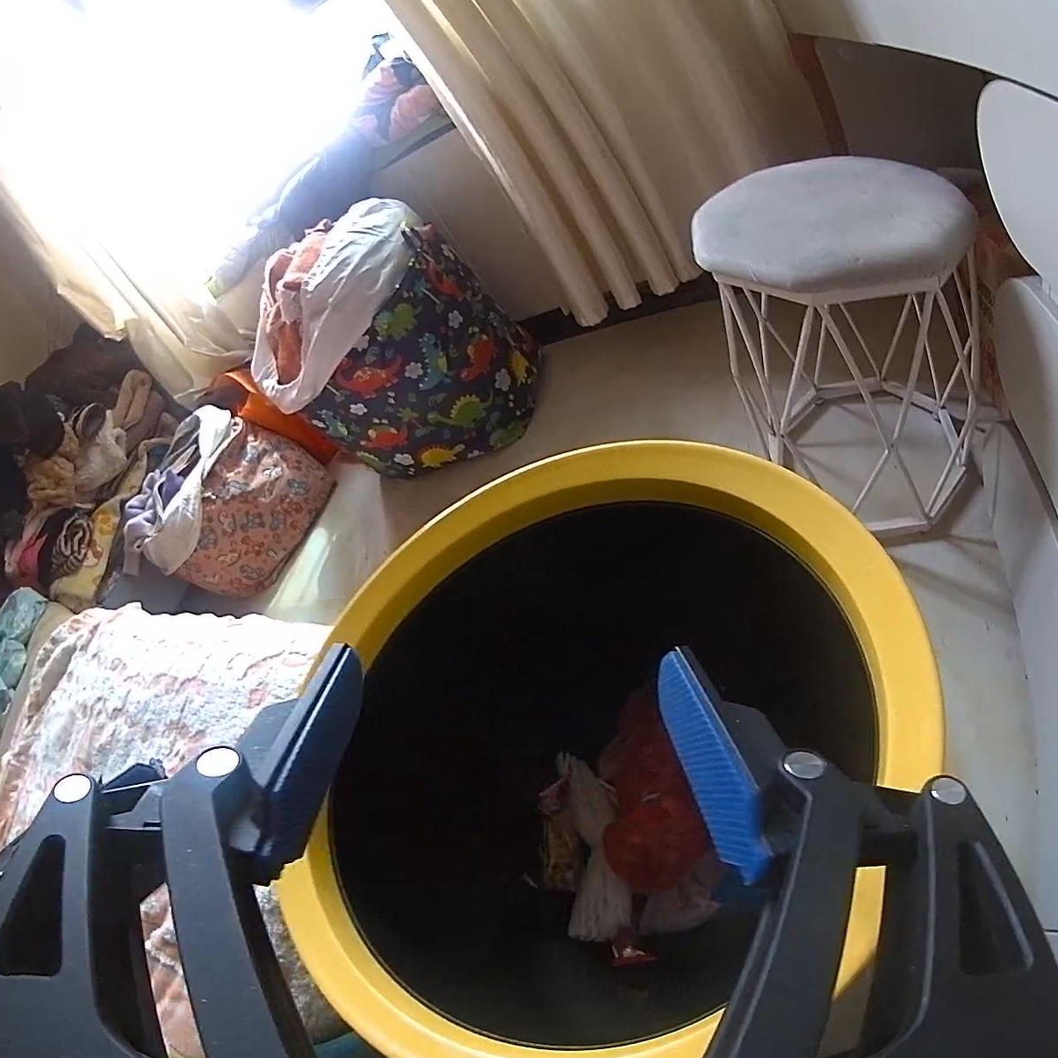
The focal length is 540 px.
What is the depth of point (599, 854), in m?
0.295
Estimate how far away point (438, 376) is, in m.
1.059
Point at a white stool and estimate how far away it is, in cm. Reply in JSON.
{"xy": [824, 234], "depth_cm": 40.7}
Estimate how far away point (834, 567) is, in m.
0.156
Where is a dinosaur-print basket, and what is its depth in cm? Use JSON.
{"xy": [434, 389], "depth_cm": 107.0}
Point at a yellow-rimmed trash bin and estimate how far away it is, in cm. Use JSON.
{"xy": [507, 635], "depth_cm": 29.6}
